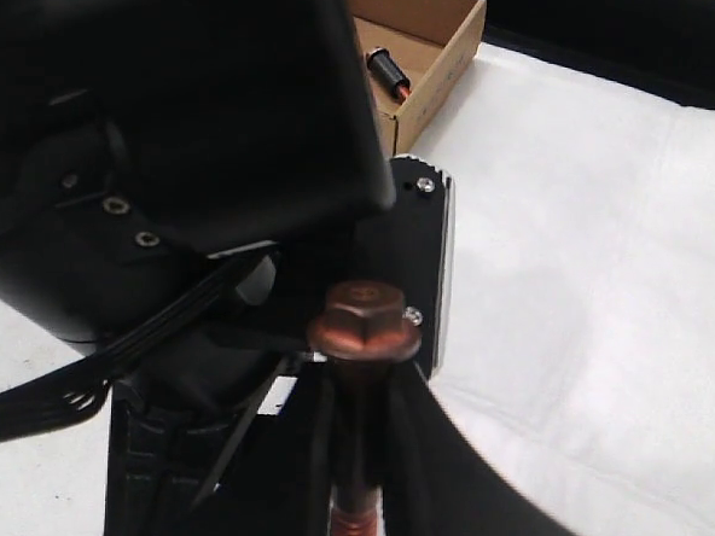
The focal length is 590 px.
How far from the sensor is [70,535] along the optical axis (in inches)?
11.13

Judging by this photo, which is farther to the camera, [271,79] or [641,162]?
[641,162]

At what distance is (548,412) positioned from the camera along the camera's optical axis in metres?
0.32

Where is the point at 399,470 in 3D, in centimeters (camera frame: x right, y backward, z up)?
(0.6, -8.7, -2.9)

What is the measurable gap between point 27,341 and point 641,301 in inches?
13.90

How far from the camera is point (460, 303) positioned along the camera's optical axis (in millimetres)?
350

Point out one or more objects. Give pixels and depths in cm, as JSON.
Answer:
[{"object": "bolt", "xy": [356, 324], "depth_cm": 10.8}]

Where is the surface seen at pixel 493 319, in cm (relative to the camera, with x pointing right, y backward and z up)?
(7.9, -34.4, -3.0)

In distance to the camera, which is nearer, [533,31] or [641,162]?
[641,162]

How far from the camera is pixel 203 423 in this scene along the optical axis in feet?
0.59

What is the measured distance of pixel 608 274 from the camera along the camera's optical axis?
1.185 ft

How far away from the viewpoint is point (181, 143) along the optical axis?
110mm

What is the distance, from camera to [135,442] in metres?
0.18

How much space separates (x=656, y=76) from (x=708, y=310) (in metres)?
0.23

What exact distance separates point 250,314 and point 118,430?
6.4cm

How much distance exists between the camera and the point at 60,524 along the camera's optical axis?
0.28 metres

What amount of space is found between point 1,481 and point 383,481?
0.877 feet

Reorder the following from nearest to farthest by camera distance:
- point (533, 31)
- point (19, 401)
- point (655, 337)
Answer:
1. point (19, 401)
2. point (655, 337)
3. point (533, 31)
